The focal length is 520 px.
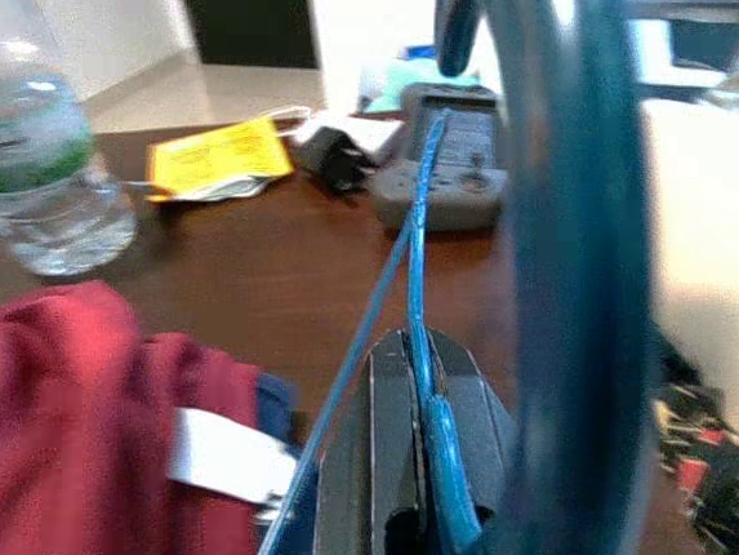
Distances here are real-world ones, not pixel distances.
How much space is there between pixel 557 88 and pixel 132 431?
0.530ft

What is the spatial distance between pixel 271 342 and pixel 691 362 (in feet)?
1.325

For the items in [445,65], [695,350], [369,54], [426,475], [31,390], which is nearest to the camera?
[426,475]

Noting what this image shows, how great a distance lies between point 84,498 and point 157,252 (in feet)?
0.961

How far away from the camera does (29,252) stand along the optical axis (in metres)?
0.378

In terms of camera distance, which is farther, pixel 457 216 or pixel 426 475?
pixel 457 216

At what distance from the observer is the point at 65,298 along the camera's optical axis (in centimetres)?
22.5

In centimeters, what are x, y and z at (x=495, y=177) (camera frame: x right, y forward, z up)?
(9.2, 37.9, 7.3)

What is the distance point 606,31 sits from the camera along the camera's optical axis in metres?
0.042

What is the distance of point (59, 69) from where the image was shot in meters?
0.342

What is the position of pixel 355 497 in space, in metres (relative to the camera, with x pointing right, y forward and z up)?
(-0.002, 0.065, -0.027)

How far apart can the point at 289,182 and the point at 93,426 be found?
0.348 meters

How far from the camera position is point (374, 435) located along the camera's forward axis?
0.236 ft

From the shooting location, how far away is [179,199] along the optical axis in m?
0.449

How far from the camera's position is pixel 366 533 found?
61 millimetres

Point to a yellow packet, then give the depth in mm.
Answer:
(210, 160), 500 mm

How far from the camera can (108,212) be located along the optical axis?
391 millimetres

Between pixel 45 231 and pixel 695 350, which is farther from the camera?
pixel 695 350
